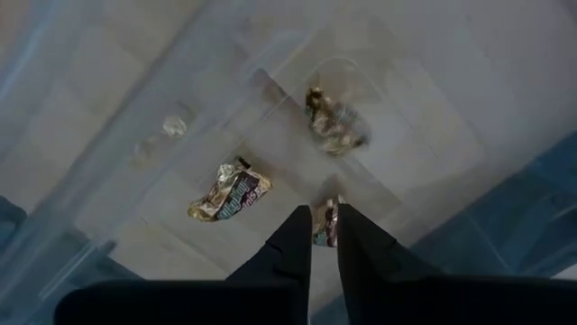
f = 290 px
Question: Sanity check: how long is the gold foil-wrapped candy at (339, 130) really?
Answer: 4.3 cm

Question: The gold foil-wrapped candy at (339, 130) width?
Answer: 2.8 cm

Question: How much distance separates the camera from the gold foil-wrapped candy at (339, 130)?
Answer: 18.2 cm

Question: Work out how far the gold foil-wrapped candy at (339, 130) is from the gold wrapper at (241, 186).
Answer: 7.1 cm

